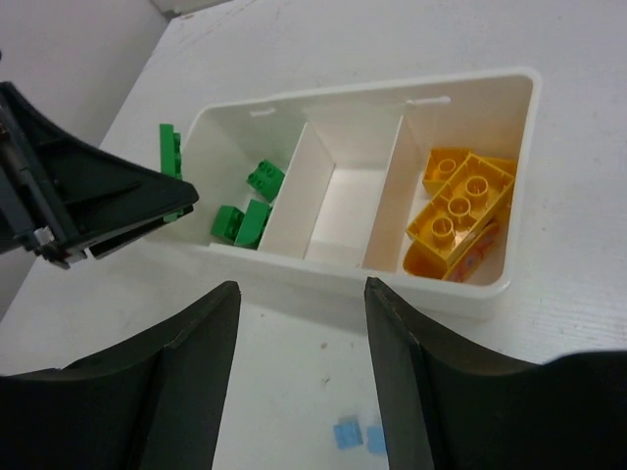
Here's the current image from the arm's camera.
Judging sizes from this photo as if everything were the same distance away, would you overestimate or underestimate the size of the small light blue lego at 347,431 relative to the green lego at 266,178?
overestimate

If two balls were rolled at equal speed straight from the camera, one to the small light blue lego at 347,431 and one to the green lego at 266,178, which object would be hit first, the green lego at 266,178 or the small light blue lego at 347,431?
the small light blue lego

